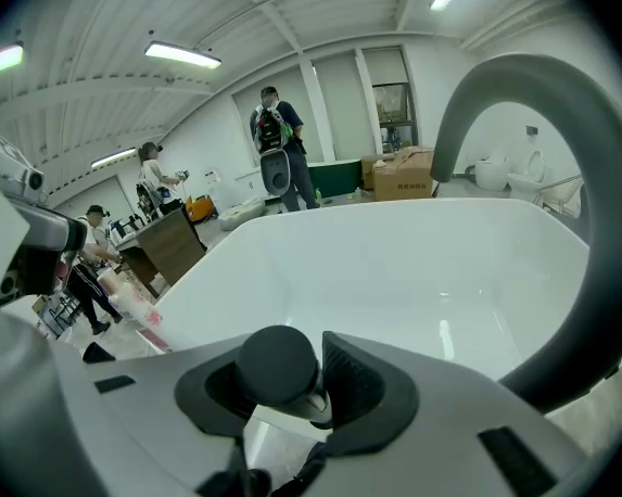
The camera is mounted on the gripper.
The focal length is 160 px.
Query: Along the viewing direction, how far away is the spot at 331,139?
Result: 280.4 cm
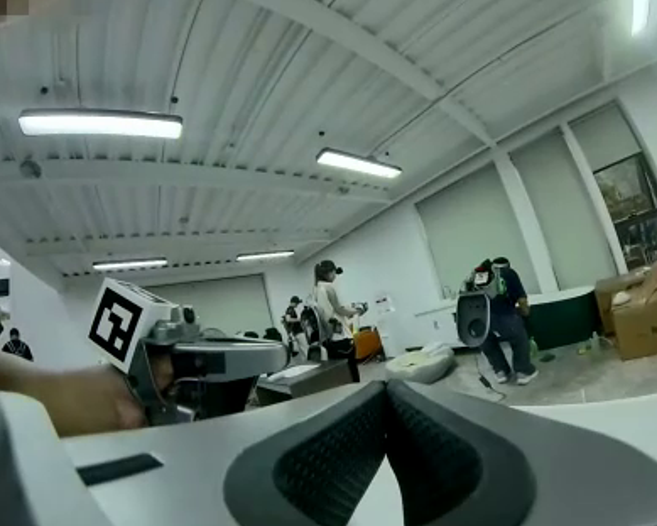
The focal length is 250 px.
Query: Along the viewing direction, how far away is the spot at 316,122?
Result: 235.6 cm
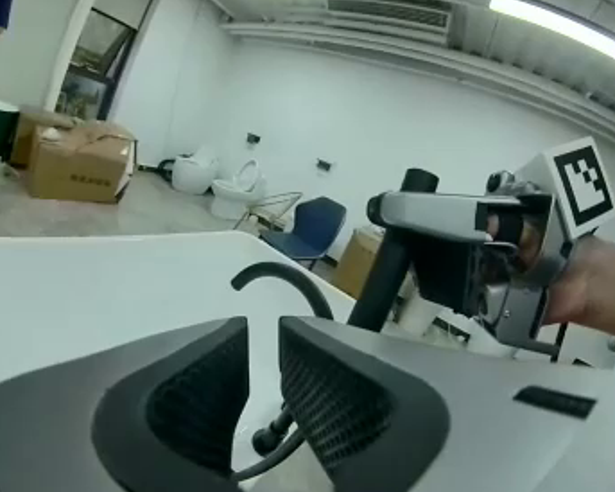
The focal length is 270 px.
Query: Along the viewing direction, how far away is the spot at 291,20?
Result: 272.8 cm
